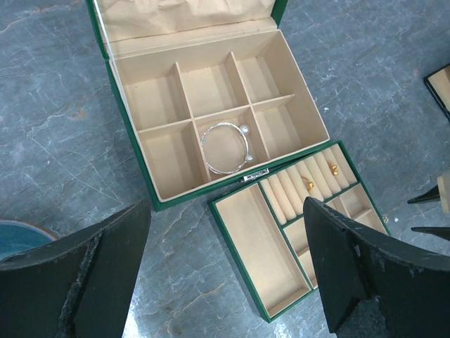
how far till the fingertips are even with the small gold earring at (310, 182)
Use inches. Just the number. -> 5.5
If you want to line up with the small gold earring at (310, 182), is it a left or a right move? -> right
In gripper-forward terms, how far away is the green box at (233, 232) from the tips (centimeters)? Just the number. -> 7.9
